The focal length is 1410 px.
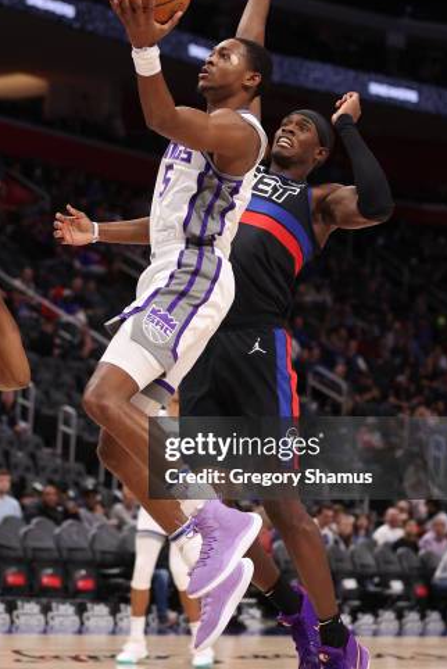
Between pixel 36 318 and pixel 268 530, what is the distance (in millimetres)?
5638

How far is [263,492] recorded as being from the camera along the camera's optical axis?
20.7 ft

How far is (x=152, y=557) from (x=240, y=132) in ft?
21.2

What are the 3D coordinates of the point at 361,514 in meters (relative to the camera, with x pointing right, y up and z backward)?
(1.92, -2.50, -19.67)

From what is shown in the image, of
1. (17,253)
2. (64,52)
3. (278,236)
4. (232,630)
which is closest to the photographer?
(278,236)

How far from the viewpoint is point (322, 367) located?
25444mm

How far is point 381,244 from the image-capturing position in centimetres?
3428

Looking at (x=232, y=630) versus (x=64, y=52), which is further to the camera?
(x=64, y=52)

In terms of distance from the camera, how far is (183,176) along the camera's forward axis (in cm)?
587

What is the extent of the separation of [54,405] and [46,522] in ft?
14.7

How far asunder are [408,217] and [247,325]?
30222 mm

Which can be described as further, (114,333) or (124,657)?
(124,657)

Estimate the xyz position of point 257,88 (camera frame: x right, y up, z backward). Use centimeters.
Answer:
(15, 107, -612)

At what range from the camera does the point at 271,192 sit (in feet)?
22.6

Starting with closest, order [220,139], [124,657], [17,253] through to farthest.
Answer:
[220,139] < [124,657] < [17,253]

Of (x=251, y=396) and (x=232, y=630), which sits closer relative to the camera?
(x=251, y=396)

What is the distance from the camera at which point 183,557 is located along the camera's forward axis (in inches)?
227

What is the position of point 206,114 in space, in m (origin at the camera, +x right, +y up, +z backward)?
(-0.07, 0.87, -5.57)

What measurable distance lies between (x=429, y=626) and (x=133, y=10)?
14423 millimetres

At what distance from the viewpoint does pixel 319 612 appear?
6.45 m

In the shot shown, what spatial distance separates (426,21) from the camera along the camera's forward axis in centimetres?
3525

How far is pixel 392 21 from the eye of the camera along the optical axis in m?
34.5

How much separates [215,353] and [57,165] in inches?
934
